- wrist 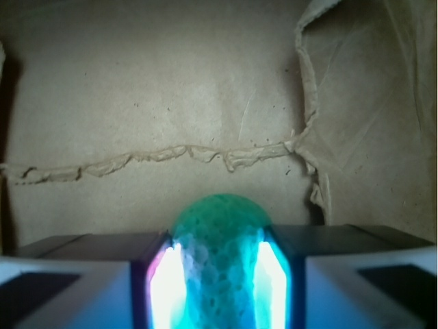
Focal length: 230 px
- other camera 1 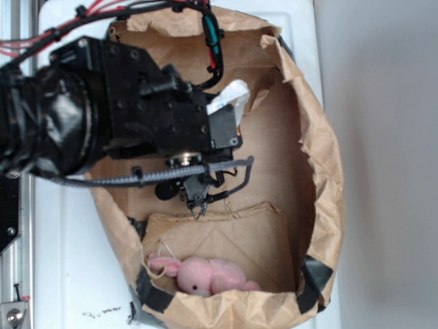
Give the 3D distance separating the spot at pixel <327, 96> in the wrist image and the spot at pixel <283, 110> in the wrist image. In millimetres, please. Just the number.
15
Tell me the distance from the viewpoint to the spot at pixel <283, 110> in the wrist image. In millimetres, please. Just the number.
78
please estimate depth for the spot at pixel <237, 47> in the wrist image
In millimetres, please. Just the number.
79
